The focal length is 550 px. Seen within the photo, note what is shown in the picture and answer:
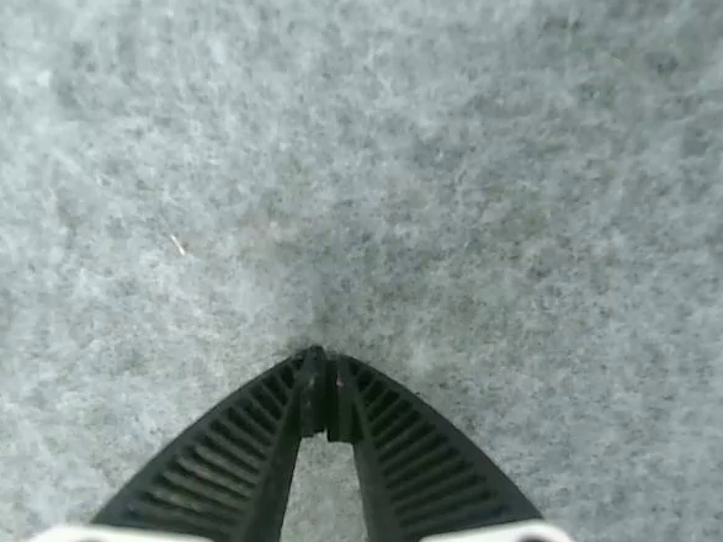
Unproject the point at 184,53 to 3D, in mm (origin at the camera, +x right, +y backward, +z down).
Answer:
(-33, -104, -40)

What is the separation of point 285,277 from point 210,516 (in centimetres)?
4.8

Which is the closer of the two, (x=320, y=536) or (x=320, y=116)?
(x=320, y=116)

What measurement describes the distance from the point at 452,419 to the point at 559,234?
0.151ft

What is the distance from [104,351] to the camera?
0.120 metres

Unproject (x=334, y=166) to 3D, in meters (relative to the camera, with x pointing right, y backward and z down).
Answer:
(-0.005, -0.109, -0.020)

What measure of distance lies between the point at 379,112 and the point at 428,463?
6.4cm

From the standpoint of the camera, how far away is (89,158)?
10.9 centimetres

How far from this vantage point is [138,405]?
0.123 m

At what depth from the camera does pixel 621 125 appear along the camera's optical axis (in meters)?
0.105

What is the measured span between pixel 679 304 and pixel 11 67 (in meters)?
0.139

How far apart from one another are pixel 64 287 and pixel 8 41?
1.88 inches

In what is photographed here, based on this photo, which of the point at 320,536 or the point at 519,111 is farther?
the point at 320,536

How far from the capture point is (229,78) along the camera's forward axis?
10.5cm

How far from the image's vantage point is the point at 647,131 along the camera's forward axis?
0.347ft

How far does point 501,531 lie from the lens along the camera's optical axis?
7.5cm

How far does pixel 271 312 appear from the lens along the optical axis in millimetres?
117

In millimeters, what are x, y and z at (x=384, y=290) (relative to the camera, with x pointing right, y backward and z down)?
(5, -115, 4)

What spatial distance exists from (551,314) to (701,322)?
32mm

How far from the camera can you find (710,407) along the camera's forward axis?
0.394 ft
